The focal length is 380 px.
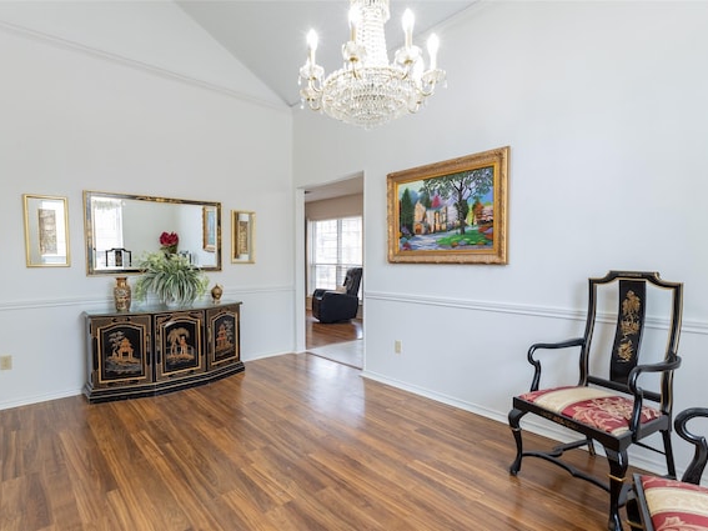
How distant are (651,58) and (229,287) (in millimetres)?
4152

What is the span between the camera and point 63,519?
1.77m

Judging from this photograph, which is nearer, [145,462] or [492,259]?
[145,462]

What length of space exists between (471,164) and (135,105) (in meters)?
3.31

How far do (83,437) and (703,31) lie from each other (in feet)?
14.7

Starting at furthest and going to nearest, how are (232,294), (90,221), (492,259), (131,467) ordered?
(232,294) > (90,221) > (492,259) > (131,467)

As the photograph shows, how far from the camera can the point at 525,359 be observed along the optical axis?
110 inches

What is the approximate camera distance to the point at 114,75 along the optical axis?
360cm

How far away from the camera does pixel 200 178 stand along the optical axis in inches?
165

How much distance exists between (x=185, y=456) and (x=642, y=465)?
2.76 m

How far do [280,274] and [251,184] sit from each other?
1.19 m

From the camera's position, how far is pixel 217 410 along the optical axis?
3.06 meters

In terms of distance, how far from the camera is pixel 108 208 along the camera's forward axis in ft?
11.7

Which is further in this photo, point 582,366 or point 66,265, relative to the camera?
point 66,265

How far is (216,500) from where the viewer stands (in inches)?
75.9

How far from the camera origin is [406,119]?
11.5 ft

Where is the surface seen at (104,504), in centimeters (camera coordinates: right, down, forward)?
(-127, 121, 188)

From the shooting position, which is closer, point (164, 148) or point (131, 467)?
point (131, 467)

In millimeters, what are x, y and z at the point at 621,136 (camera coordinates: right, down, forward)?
(1615, -779, 2315)

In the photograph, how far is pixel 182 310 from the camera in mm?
3557

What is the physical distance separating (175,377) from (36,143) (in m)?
2.40

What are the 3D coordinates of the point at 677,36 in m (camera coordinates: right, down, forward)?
(1.78, -1.26, 2.12)

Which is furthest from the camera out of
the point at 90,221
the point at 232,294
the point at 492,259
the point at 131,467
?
the point at 232,294
